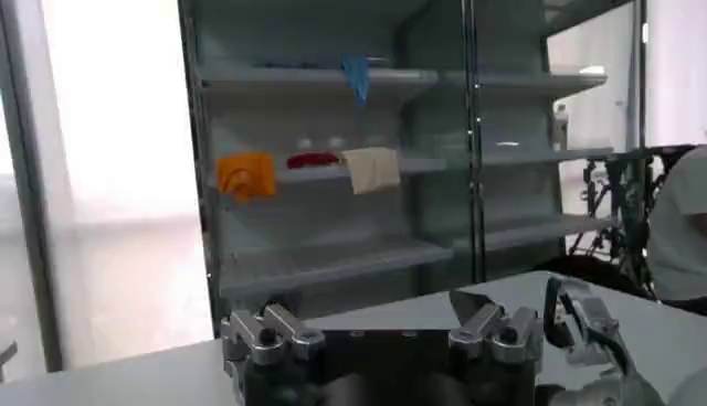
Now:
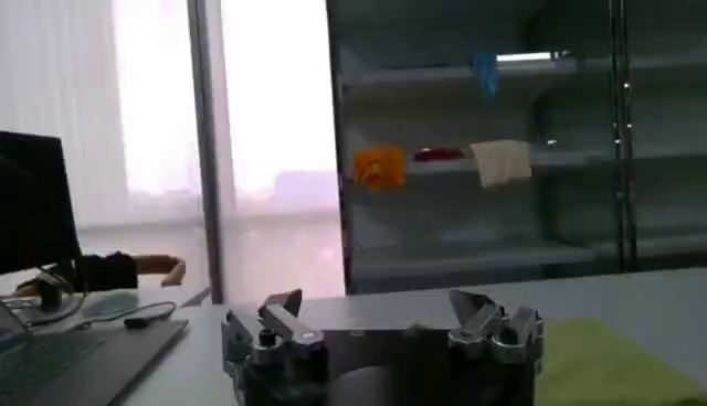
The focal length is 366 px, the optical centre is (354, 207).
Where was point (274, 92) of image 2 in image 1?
[118, 76]
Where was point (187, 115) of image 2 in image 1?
out of view
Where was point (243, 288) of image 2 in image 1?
[87, 318]
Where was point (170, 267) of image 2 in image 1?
out of view
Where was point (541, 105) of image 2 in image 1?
[408, 110]
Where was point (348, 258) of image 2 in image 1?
[214, 274]
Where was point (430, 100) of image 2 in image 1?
[302, 100]
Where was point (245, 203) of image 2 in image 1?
[82, 212]
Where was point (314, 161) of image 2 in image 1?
[173, 160]
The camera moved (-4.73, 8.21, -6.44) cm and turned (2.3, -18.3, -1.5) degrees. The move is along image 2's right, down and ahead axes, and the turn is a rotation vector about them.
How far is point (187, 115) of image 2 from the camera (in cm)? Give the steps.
In image 1: out of view, so can't triangulate
Depth by eye ≈ 188.7 cm
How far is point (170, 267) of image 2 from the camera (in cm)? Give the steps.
In image 1: out of view, so can't triangulate
Depth by eye ≈ 172.3 cm
